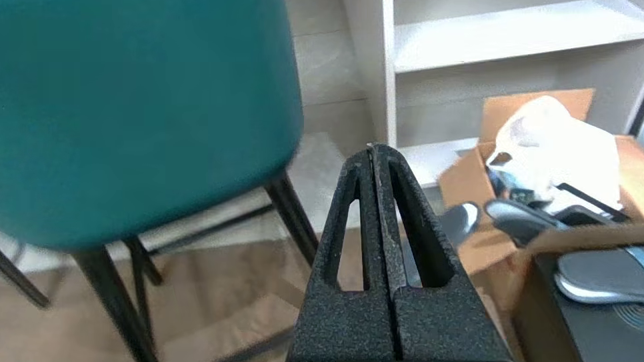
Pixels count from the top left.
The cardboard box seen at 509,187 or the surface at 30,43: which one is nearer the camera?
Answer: The nearer one is the surface at 30,43.
